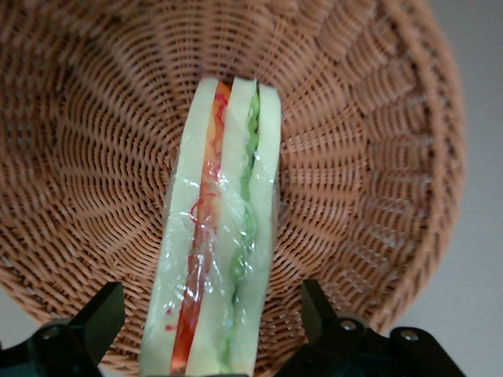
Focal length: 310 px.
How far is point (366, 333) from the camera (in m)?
0.106
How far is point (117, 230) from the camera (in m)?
0.229
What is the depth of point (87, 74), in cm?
19.6
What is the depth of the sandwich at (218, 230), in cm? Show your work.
Real span: about 4.9 cm
Edges: (165, 222), (274, 240)
Span in the image = sqrt((274 - 165)^2 + (240 - 222)^2) = 110 px
Depth = focal length * real span / span in the image = 310 * 4.9 / 110 = 13.8 cm
